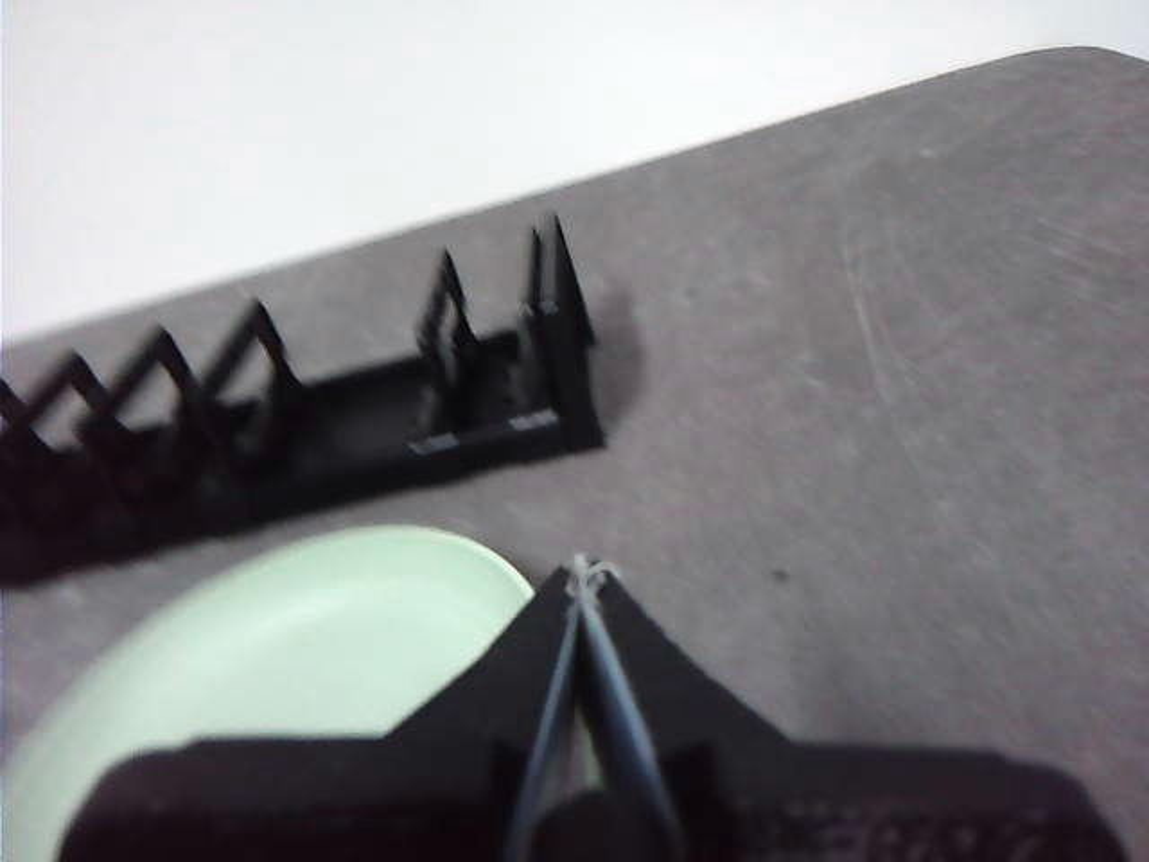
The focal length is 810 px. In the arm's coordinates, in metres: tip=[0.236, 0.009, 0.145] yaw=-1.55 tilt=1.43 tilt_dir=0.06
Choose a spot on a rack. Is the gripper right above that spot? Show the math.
Rack: pixel (307, 422)
Where the gripper would land: below the picture
Error right in the picture ≈ -0.199 m
Error up in the picture ≈ 0.323 m
Picture right, in the arm's axes = (cos(yaw), sin(yaw)) = (cos(-1.55), sin(-1.55)) = (0.021, -1.000)
Picture up, in the arm's axes = (-sin(yaw), cos(yaw)) = (1.000, 0.021)
Move = error right × picture right + error up × picture up = -0.199 × (0.021, -1.000) + 0.323 × (1.000, 0.021) = (0.319, 0.206) m
Goal = tip + move = (0.236, 0.009) + (0.319, 0.206) = (0.555, 0.215) m
Length of the move = √(0.319² + 0.206²) = 0.380 m
Lined up (within 0.02 m)? 0.380 ≥ 0.02, so no
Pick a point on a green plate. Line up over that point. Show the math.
Green plate: pixel (289, 656)
Where the gripper would land: below the picture
Error right in the picture ≈ -0.160 m
Error up in the picture ≈ 0.148 m
Picture right, in the arm's axes = (cos(yaw), sin(yaw)) = (cos(-1.55), sin(-1.55)) = (0.021, -1.000)
Picture up, in the arm's axes = (-sin(yaw), cos(yaw)) = (1.000, 0.021)
Move = error right × picture right + error up × picture up = -0.160 × (0.021, -1.000) + 0.148 × (1.000, 0.021) = (0.145, 0.163) m
Goal = tip + move = (0.236, 0.009) + (0.145, 0.163) = (0.381, 0.172) m
Length of the move = √(0.145² + 0.163²) = 0.218 m
Lined up before the move (within 0.02 m)? 0.218 ≥ 0.02, so no
